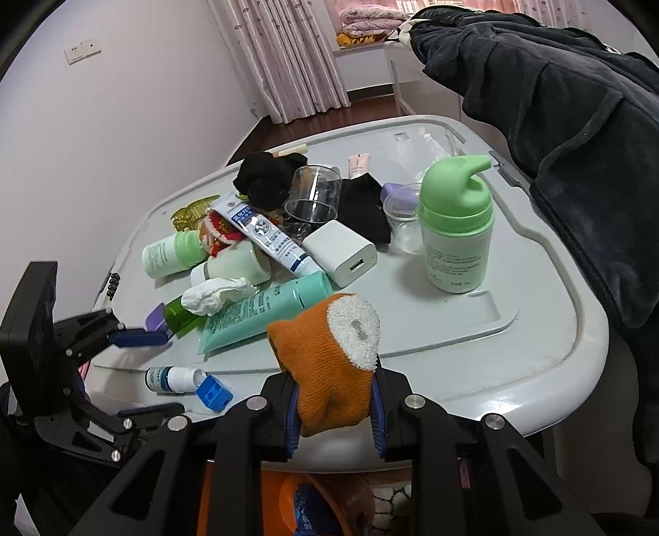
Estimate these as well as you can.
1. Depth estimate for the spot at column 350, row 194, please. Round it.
24 centimetres
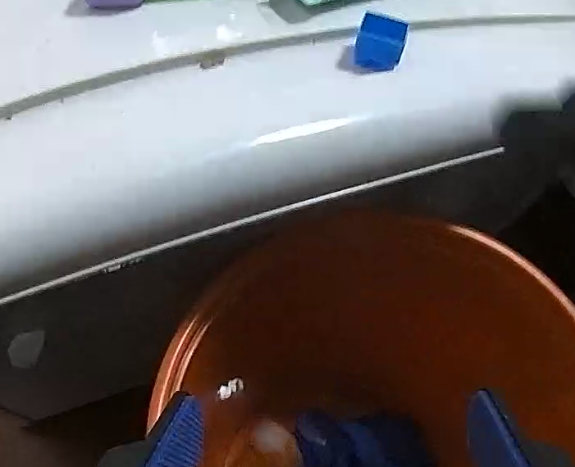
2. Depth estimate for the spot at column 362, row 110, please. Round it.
18 centimetres
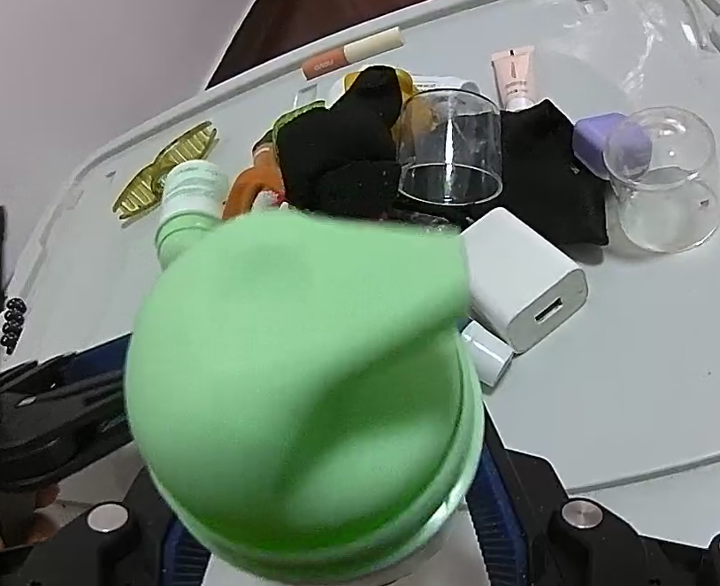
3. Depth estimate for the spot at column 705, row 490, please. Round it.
14 centimetres
